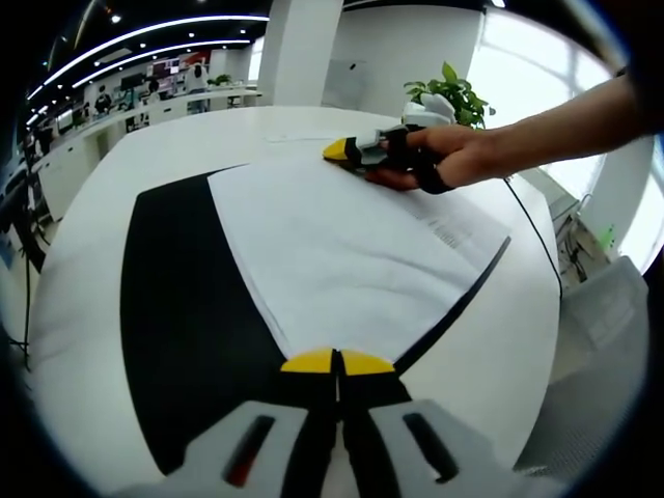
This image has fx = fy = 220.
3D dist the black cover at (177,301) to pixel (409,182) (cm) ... 27
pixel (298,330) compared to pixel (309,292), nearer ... pixel (298,330)
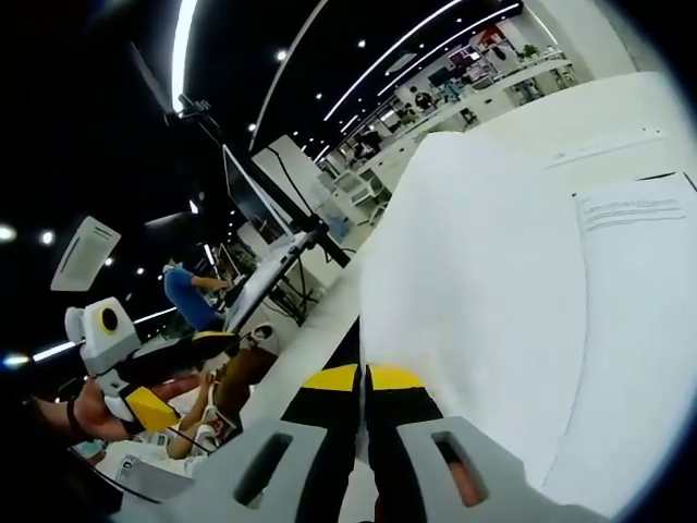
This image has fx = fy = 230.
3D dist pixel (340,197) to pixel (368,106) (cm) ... 322
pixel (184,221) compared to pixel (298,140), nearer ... pixel (184,221)
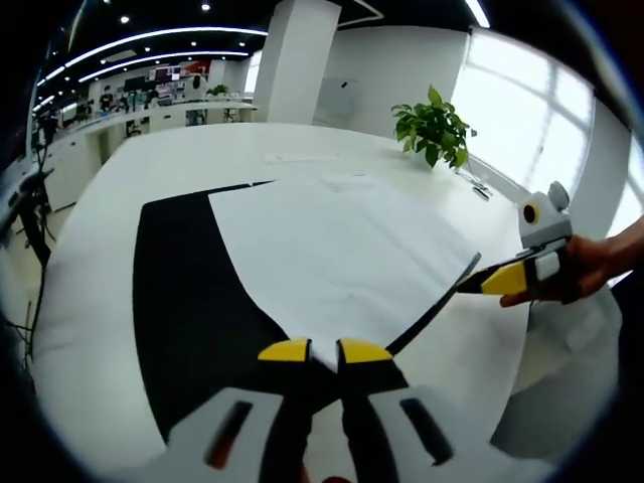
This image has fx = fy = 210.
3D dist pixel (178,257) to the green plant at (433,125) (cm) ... 96
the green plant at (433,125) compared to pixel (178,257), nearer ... pixel (178,257)
